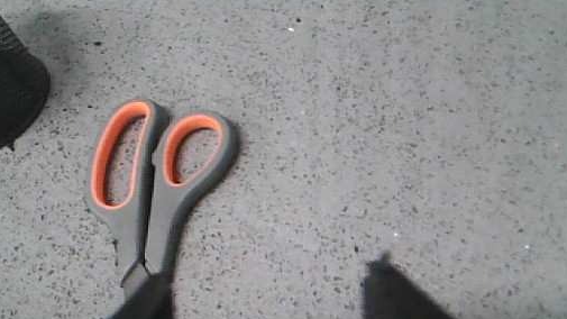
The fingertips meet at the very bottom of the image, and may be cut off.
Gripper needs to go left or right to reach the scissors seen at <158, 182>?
left
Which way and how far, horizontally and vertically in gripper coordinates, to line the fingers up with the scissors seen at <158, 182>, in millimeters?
55 to the left, 37 down
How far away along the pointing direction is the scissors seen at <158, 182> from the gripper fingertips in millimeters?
157
